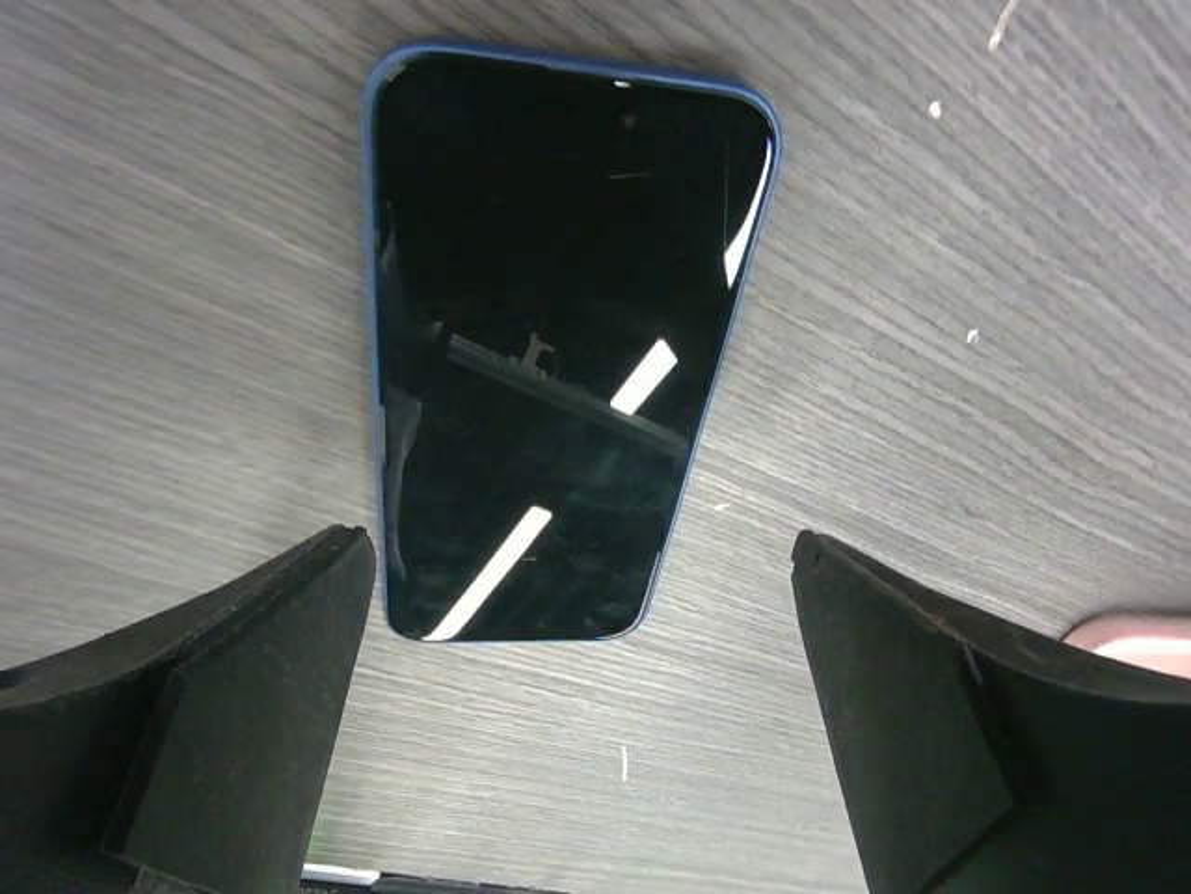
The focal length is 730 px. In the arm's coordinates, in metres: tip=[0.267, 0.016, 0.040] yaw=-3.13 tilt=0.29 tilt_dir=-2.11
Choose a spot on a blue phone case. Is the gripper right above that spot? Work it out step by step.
Blue phone case: at (428, 47)
Spot straight below the gripper: (566, 475)
Offset right in the picture ~ -0.020 m
Offset up in the picture ~ 0.087 m
Picture right, in the arm's axes = (cos(yaw), sin(yaw)) = (cos(-3.13), sin(-3.13)) = (-1.000, -0.012)
Picture up, in the arm's axes = (-sin(yaw), cos(yaw)) = (0.012, -1.000)
Move = offset right * picture right + offset up * picture up = -0.020 * (-1.000, -0.012) + 0.087 * (0.012, -1.000) = (0.021, -0.087) m
Goal = tip + move = (0.267, 0.016) + (0.021, -0.087) = (0.288, -0.071) m
Distance to move = sqrt(0.021**2 + (-0.087)**2) = 0.089 m
Lined up (within 0.02 m)? 0.089 >= 0.02, so no
